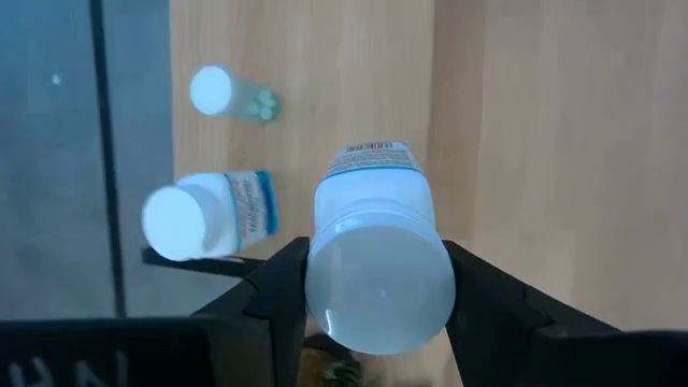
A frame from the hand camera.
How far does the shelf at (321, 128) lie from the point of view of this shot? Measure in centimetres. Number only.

23.7

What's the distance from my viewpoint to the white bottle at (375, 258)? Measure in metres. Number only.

0.084

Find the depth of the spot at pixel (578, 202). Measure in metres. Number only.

0.329

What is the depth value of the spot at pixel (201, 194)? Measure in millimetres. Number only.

182

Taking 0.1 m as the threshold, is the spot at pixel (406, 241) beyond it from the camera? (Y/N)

N.

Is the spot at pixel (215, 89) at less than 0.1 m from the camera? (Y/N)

N.

